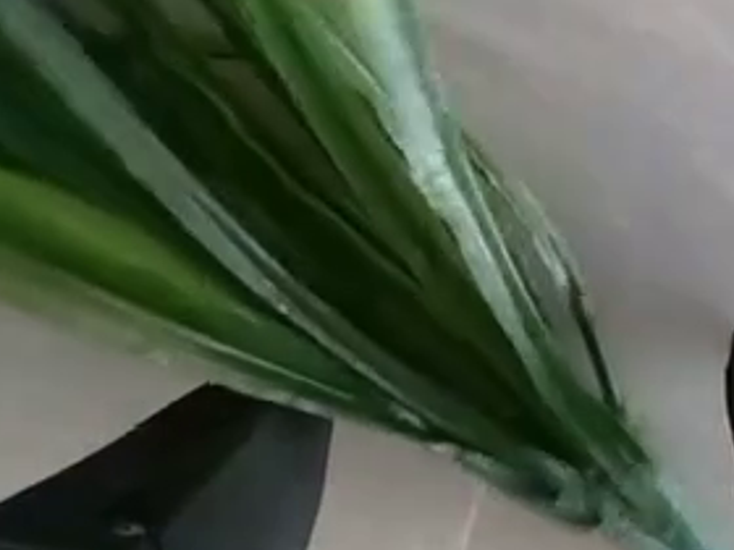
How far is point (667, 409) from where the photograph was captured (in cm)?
12.0

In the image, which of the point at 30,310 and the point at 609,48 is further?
the point at 30,310

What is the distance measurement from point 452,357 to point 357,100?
0.034 meters

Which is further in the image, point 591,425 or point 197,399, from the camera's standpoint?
point 591,425

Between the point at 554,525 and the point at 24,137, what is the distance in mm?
97

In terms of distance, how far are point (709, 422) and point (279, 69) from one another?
0.261 feet

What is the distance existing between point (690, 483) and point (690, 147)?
57 mm

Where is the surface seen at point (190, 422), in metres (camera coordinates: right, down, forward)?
(-0.015, 0.013, 0.077)

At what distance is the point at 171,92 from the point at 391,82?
0.024 metres

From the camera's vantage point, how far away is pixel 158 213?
0.312 ft

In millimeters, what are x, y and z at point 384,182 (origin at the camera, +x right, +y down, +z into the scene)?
(2, -11, 95)

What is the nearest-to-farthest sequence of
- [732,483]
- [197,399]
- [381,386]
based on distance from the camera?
[197,399], [381,386], [732,483]

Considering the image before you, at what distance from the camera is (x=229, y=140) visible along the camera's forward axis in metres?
0.094

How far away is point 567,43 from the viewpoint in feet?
0.300

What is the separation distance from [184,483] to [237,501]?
0.013 metres

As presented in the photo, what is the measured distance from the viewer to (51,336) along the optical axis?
0.124 metres

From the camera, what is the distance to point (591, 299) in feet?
0.363

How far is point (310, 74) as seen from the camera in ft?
0.296

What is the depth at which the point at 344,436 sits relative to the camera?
0.429ft

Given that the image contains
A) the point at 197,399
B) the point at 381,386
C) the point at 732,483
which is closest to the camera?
the point at 197,399

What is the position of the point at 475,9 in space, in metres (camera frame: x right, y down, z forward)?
(0.012, -0.029, 0.090)

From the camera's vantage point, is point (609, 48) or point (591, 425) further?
point (591, 425)

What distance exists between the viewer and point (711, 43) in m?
0.090
